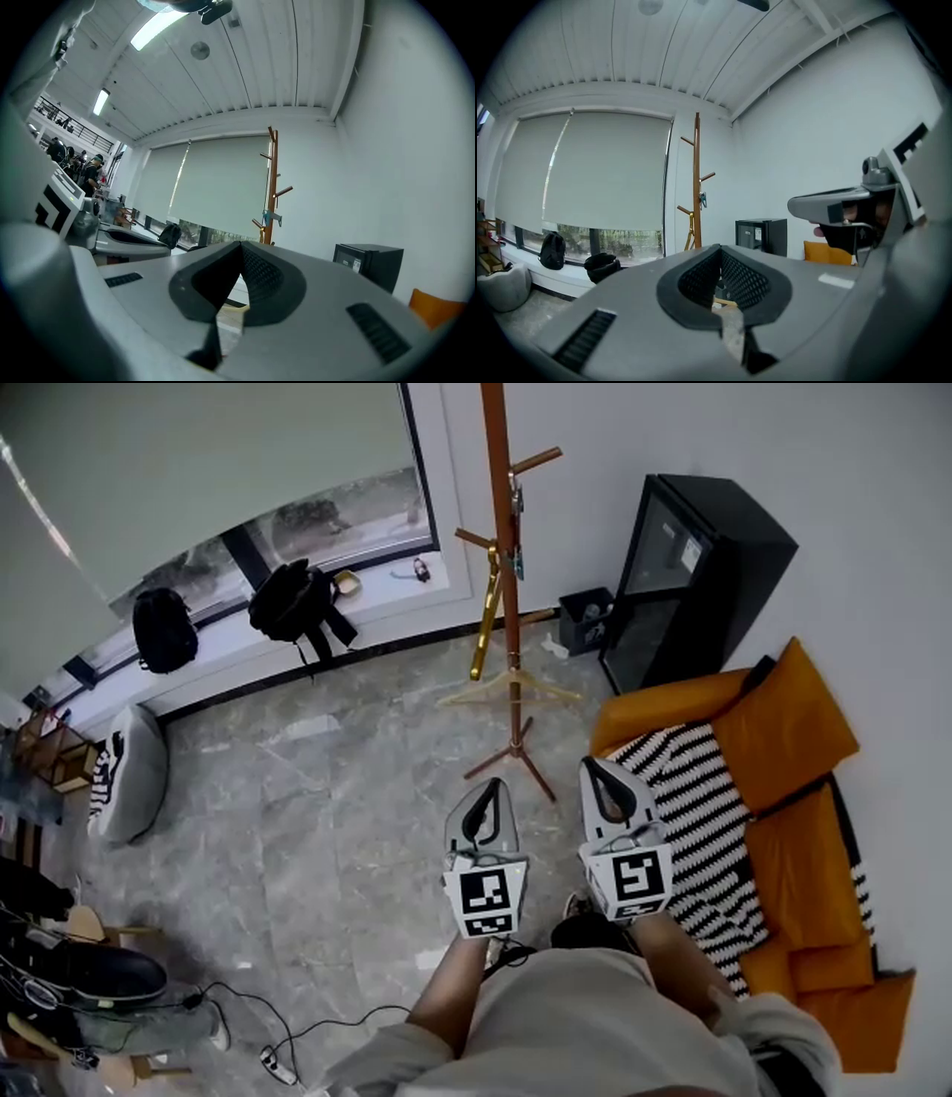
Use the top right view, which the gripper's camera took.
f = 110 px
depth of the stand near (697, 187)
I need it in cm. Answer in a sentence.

The camera is 54.3 centimetres from the stand near (697, 187).

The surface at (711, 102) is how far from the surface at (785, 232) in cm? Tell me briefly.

220.9 centimetres or so.

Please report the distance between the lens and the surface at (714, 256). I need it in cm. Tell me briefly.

Depth: 9.1 centimetres.

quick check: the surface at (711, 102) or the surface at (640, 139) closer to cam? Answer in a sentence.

The surface at (640, 139) is closer.

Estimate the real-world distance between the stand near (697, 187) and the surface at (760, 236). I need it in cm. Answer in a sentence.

I'd say 68.9 centimetres.

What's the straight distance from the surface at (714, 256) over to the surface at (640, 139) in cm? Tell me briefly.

176.0 centimetres

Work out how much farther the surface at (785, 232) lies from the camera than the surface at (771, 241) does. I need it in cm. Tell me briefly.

Around 13.0 centimetres, I think.

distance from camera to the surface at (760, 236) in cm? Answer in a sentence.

The surface at (760, 236) sits about 86.1 centimetres away.

